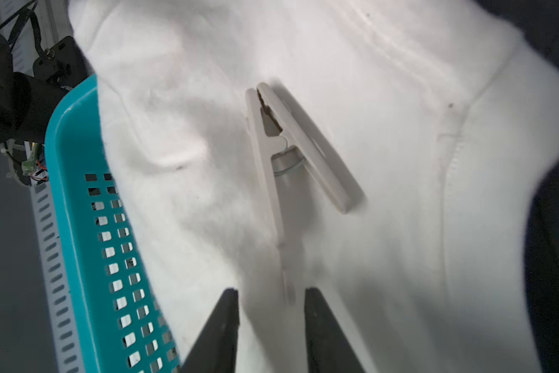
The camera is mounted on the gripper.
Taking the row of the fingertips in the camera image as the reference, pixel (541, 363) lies below it.
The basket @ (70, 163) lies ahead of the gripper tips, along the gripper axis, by 0.11 m.
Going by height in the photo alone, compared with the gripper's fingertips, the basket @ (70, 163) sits higher.
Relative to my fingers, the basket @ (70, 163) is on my left.
